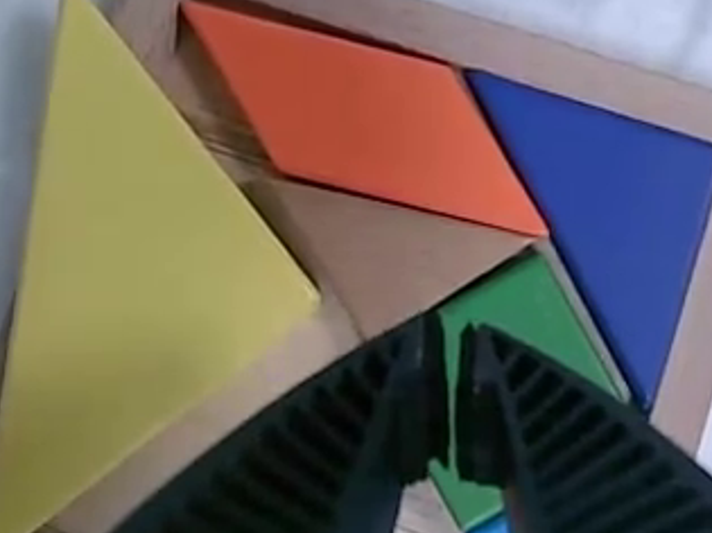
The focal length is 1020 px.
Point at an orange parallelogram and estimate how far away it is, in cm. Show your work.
Position in the image: (367, 123)
Endpoints: (347, 189), (383, 47)
Size in pixels = √((383 − 347)² + (189 − 47)²) = 146 px
Actual size ≈ 2.6 cm
Distance = focal length × actual size / size in pixels = 1020 × 2.6 / 146 = 18.2 cm
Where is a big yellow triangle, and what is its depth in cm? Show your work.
Position in the image: (134, 269)
Endpoints: (20, 270), (313, 315)
Size in pixels = √((313 − 20)² + (315 − 270)²) = 296 px
Actual size ≈ 4.9 cm
Distance = focal length × actual size / size in pixels = 1020 × 4.9 / 296 = 16.9 cm
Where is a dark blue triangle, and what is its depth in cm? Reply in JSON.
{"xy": [631, 215], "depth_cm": 18.5}
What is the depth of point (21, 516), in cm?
17.2
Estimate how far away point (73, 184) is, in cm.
17.4
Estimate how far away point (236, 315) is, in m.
0.18
